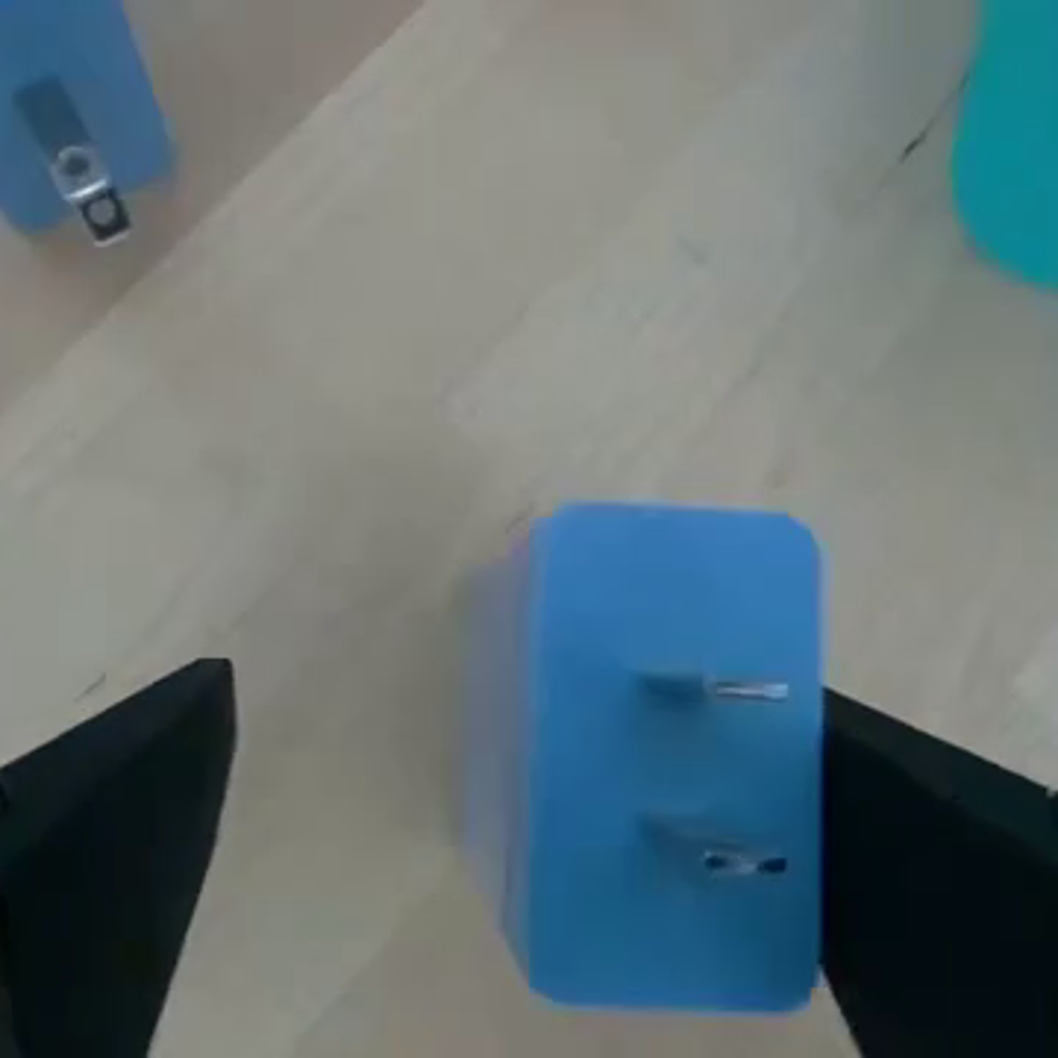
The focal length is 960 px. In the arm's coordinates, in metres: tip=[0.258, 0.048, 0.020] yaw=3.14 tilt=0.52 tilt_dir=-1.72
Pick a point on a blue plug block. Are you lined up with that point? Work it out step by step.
Blue plug block: pixel (659, 756)
Going straight down, the gripper lands at: (484, 704)
Error right in the image ~ 0.012 m
Error up in the image ~ -0.004 m
Image right, in the arm's axes = (cos(yaw), sin(yaw)) = (cos(3.14), sin(3.14)) = (-1.000, 0.002)
Image up, in the arm's axes = (-sin(yaw), cos(yaw)) = (-0.002, -1.000)
Move = error right * image right + error up * image up = 0.012 * (-1.000, 0.002) + (-0.004) * (-0.002, -1.000) = (-0.012, 0.004) m
New position = tip + move = (0.258, 0.048) + (-0.012, 0.004) = (0.246, 0.052) m
Length of the move = sqrt((-0.012)**2 + 0.004**2) = 0.013 m
Lined up (within 0.02 m)? 0.013 < 0.02, so yes
